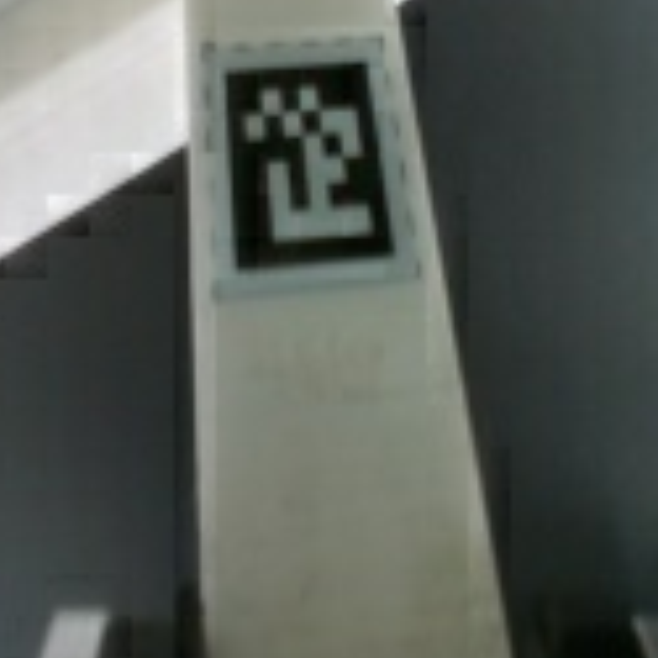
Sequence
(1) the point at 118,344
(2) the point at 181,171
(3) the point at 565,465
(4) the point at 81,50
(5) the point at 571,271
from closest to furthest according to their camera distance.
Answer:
(4) the point at 81,50 → (2) the point at 181,171 → (1) the point at 118,344 → (5) the point at 571,271 → (3) the point at 565,465

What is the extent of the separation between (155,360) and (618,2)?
17.9cm

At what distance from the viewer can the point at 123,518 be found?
0.34 metres

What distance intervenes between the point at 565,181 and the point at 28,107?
19.2 centimetres

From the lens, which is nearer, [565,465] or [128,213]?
[128,213]

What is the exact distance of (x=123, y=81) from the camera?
8.74 inches

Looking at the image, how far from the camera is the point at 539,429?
0.37 m

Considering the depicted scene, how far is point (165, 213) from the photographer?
28.2 cm

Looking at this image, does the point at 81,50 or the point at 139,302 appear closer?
the point at 81,50

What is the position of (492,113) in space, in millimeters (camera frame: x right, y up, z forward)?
(57, 43, 291)

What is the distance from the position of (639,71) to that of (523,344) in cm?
8.0

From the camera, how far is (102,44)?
217 mm

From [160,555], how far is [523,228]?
169mm

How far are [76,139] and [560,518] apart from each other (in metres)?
0.26

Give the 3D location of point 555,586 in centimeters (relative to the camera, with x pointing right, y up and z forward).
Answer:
(11.3, -7.2, 42.6)

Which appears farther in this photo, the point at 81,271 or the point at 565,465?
the point at 565,465

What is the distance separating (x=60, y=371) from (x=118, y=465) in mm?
38

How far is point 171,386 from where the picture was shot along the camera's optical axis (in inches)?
12.49

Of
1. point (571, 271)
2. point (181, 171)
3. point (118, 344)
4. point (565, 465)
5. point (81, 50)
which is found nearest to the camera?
point (81, 50)

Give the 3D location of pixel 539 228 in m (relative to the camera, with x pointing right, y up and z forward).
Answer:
(0.081, 0.022, 0.319)

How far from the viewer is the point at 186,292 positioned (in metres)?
0.30

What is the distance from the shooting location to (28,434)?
12.32 inches

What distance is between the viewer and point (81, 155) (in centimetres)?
22.9
